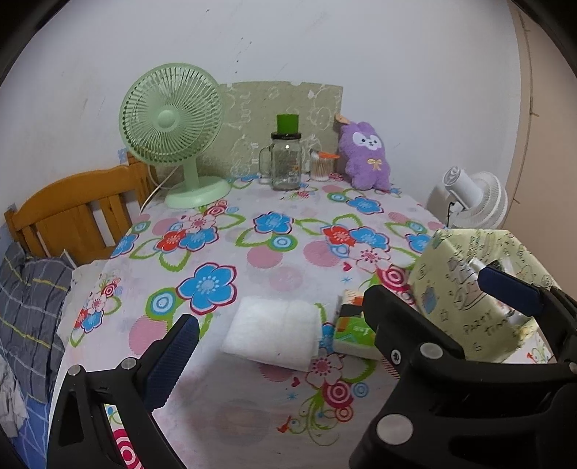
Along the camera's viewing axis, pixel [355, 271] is 30.7 cm out.
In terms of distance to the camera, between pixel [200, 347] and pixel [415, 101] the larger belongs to pixel [415, 101].
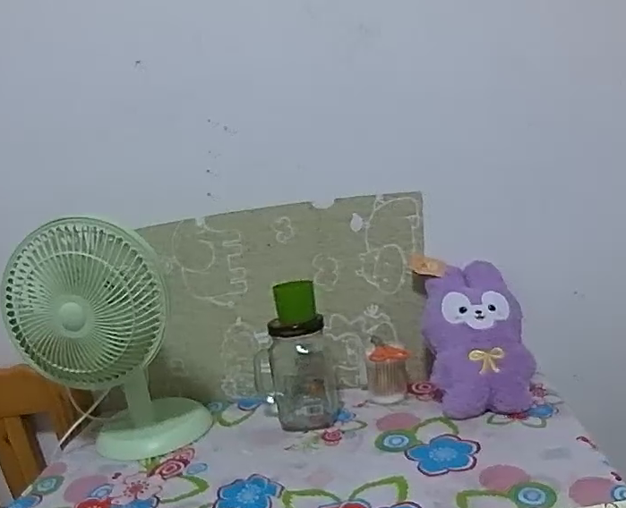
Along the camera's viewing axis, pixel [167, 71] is 78.4 cm out.
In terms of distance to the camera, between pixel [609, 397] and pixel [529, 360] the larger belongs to pixel [609, 397].
